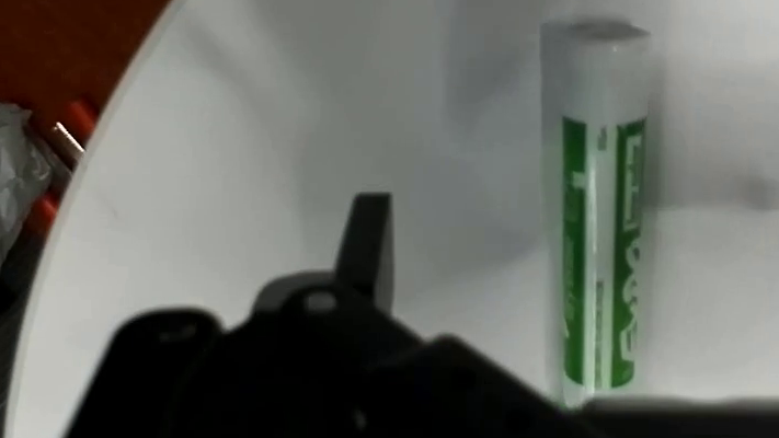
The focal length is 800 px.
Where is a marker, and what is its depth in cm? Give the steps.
Pixel: (603, 206)
Edge pixels: (548, 213), (643, 213)
Apparent size = 643 − 548 = 95 px
Physical size ≈ 2.1 cm
Distance = focal length × physical size / apparent size = 800 × 2.1 / 95 = 17.7 cm
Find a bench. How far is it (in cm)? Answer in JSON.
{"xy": [186, 252], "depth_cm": 19.2}
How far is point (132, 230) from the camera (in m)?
0.19
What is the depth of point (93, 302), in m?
0.20
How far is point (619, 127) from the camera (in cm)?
16.0
